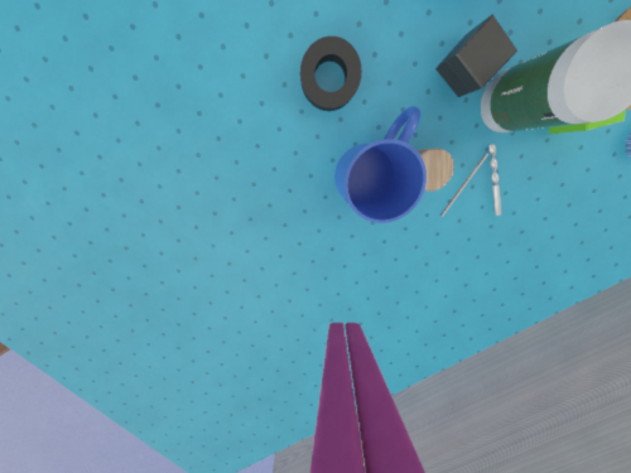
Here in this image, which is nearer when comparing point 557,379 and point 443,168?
point 443,168

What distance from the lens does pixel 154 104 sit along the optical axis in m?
0.256

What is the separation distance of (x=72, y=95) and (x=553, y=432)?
2.696ft

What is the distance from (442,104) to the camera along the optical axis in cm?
26.4

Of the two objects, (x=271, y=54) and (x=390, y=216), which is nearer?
(x=390, y=216)

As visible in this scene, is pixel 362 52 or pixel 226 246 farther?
pixel 226 246

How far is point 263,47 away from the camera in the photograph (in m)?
0.243

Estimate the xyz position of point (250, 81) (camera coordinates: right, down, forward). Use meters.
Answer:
(-0.069, -0.163, 0.252)

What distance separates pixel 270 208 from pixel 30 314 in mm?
377

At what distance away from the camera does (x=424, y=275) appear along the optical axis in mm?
332

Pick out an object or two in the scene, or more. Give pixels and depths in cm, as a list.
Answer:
- mug (384, 173): 28.2 cm
- cylinder (437, 168): 25.7 cm
- block (477, 57): 21.7 cm
- bottle (567, 82): 17.8 cm

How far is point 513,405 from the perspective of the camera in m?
0.457

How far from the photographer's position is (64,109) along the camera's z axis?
0.837ft

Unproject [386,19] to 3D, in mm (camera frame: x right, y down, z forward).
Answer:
(70, -215, 239)

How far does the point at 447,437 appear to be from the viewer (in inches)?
18.74

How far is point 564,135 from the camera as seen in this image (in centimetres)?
27.8

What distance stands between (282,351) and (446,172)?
0.330 metres

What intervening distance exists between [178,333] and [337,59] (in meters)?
0.407
